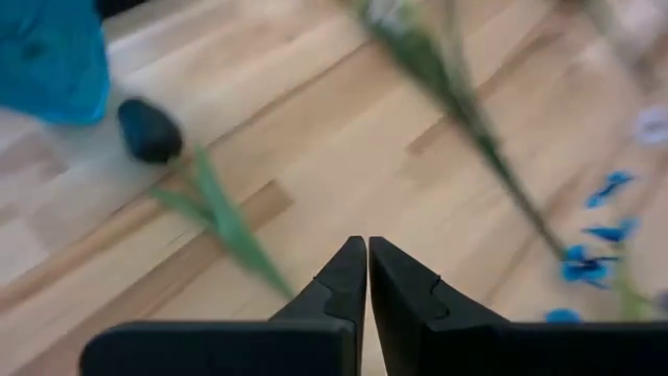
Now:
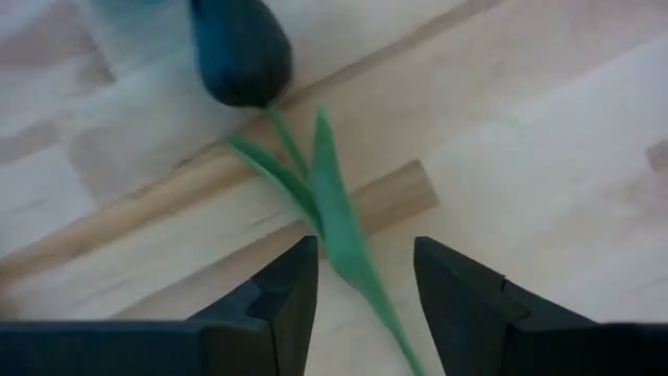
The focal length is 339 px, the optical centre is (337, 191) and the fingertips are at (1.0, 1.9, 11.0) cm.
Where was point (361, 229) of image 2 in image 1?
[248, 228]
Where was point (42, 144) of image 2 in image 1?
[5, 220]
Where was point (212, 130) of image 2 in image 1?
[135, 186]
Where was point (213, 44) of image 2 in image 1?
[132, 129]
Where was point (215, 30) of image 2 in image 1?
[134, 121]
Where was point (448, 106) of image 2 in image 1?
[285, 146]
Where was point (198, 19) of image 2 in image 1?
[124, 119]
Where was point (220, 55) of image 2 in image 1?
[138, 131]
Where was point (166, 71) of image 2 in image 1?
[101, 159]
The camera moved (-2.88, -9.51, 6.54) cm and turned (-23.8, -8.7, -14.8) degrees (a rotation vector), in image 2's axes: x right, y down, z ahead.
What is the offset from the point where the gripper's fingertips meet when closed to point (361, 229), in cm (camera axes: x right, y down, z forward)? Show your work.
In image 1: (248, 228)
Lens distortion: small
Without the rotation = (248, 228) rotated by (23.8, 8.7, 14.8) degrees = (310, 67)
Parallax in y = 67 - 229 = -162 px
Pixels from centre = 67 - 191 = -124 px
Depth = (focal length * move down - pixels from centre * move ahead) / parallax = (339 * (-9.51) - (-124) * 6.54) / (-162) = (-3223.89 - (-810.96)) / (-162) = -2412.93 / (-162) = 14.9 cm
Right of the camera = (x - centre x) * depth / focal length = (361 - 337) * 14.9 / 339 = 1.1 cm
Down from the camera = (y - centre y) * depth / focal length = (229 - 191) * 14.9 / 339 = 1.7 cm
Offset = (right, down, depth) - fingertips = (1.1, 1.7, 14.9) - (1.0, 1.9, 11.0) = (0.1, -0.2, 3.9) cm
Between the fingers? no
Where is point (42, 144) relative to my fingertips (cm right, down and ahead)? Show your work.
In image 1: (5, 220)
Lens distortion: small
Without the rotation = (5, 220) rotated by (23.8, 8.7, 14.8) degrees = (88, 2)
Parallax in y = 2 - 144 = -142 px
Pixels from centre = 2 - 191 = -189 px
Depth = (focal length * move down - pixels from centre * move ahead) / parallax = (339 * (-9.51) - (-189) * 6.54) / (-142) = (-3223.89 - (-1236.06)) / (-142) = -1987.83 / (-142) = 14.0 cm
Right of the camera ~ -12.4 cm
Down from the camera ~ -1.9 cm
Offset = (right, down, depth) - fingertips = (-12.4, -1.9, 14.0) - (1.0, 1.9, 11.0) = (-13.4, -3.8, 3.0) cm
Between the fingers? no
